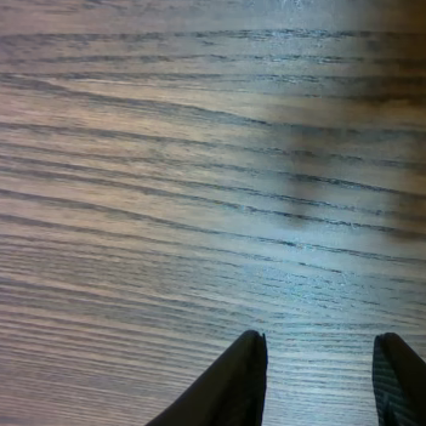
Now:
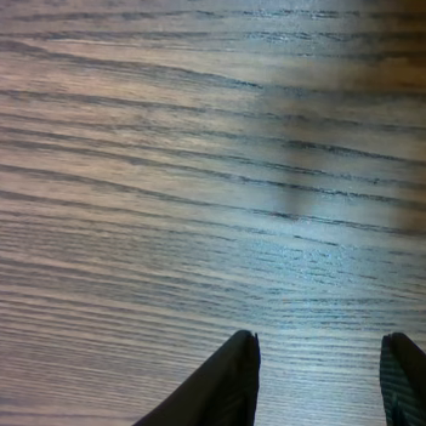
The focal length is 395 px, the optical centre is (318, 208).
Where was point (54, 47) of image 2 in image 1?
[75, 86]
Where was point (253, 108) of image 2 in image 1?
[261, 144]
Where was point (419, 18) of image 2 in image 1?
[419, 64]
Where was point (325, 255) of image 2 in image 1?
[329, 281]
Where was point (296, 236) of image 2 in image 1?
[301, 263]
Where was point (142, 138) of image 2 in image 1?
[155, 170]
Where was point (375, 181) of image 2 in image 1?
[377, 212]
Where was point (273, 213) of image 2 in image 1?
[279, 241]
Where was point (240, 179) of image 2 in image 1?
[248, 209]
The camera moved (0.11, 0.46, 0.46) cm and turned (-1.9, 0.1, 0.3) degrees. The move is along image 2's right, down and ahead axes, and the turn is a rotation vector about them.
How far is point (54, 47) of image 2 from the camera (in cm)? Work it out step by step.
In image 1: (75, 86)
Lens distortion: small
With the camera's turn undone = (75, 86) rotated by (1.9, -0.1, -0.3) degrees = (71, 73)
Disparity in y = 73 - 47 = 26 px
Pixels from centre = 73 - 208 = -135 px
Depth = (focal length * move down - pixels from centre * move ahead) / disparity = (395 * 0.46 - (-135) * 0.46) / 26 = (181.7 - (-62.1)) / 26 = 243.8 / 26 = 9.4 cm
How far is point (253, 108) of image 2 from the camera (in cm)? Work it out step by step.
In image 1: (261, 144)
Lens distortion: small
With the camera's turn undone = (261, 144) rotated by (1.9, -0.1, -0.3) degrees = (260, 131)
Disparity in y = 131 - 108 = 23 px
Pixels from centre = 131 - 208 = -77 px
Depth = (focal length * move down - pixels from centre * move ahead) / disparity = (395 * 0.46 - (-77) * 0.46) / 23 = (181.7 - (-35.42)) / 23 = 217.12 / 23 = 9.4 cm
